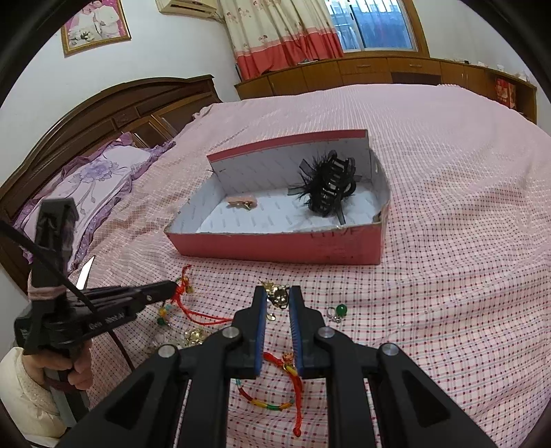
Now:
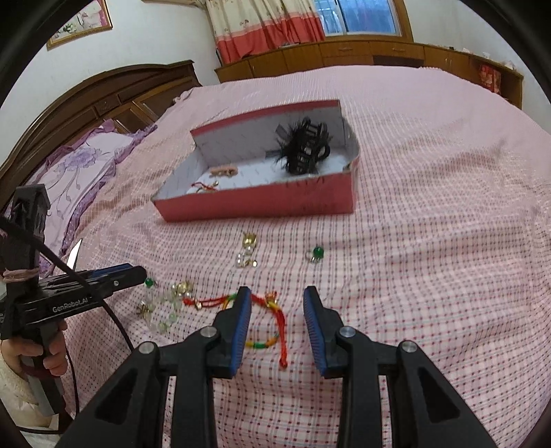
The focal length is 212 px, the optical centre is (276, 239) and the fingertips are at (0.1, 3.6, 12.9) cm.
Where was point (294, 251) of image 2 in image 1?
[315, 306]
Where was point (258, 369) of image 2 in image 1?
[271, 435]
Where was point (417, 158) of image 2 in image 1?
[447, 196]
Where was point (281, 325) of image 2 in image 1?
[298, 392]
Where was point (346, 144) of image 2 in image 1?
[372, 178]
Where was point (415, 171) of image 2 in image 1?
[445, 213]
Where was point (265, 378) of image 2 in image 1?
[277, 443]
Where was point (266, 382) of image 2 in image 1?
[278, 445]
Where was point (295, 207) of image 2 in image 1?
[319, 257]
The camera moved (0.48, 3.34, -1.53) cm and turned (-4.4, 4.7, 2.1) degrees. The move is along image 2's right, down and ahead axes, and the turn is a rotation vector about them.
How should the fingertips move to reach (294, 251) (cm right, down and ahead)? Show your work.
Match in image 1: (315, 306)
Lens distortion: too large to triangulate
Estimated depth: about 19.9 cm
Right of the camera = (x - centre x) * depth / focal length = (294 - 276) * 19.9 / 212 = 1.7 cm
Down from the camera = (y - centre y) * depth / focal length = (251 - 239) * 19.9 / 212 = 1.1 cm
Offset = (right, down, depth) - fingertips = (1.7, 1.1, 19.9) - (0.1, 3.6, 12.9) = (1.6, -2.5, 7.0) cm
Would closing now pinch that exact spot? no
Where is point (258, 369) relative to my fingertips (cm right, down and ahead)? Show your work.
Match in image 1: (271, 435)
Lens distortion: too large to triangulate
Estimated depth: about 11.5 cm
Right of the camera: about -1.1 cm
Down from the camera: about 8.1 cm
Offset = (right, down, depth) - fingertips = (-1.1, 8.1, 11.5) - (0.1, 3.6, 12.9) = (-1.2, 4.5, -1.4) cm
Would closing now pinch that exact spot? no
